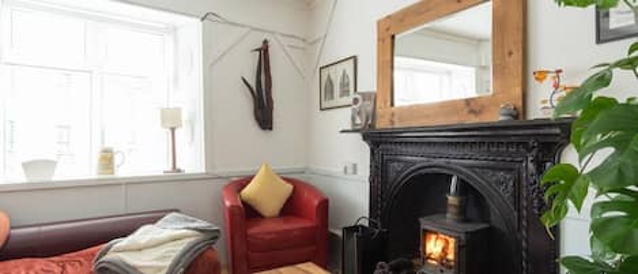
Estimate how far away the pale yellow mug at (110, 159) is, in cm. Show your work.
Edge pixels: (111, 146), (111, 175)
Real size ≈ 23.5 cm
Apparent size = 175 - 146 = 29 px
Focal length ≈ 370 px
Depth = focal length * real size / apparent size = 370 * 23.5 / 29 = 299.8 cm
